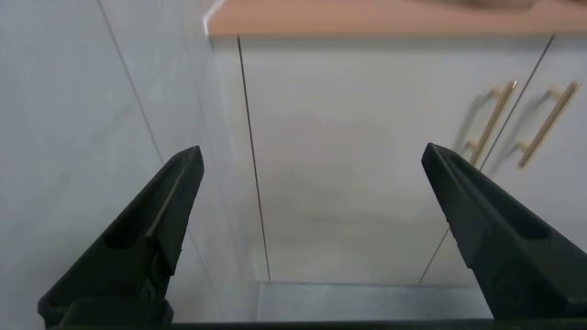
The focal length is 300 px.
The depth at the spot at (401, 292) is 818 millimeters.
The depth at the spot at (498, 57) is 344 millimeters.
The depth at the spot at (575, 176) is 470 millimeters.
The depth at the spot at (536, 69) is 353 millimeters.
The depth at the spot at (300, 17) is 324 millimeters.
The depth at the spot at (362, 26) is 318 millimeters.
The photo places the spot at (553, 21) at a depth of 323 millimeters.
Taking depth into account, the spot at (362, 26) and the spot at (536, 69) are 224 millimeters apart.
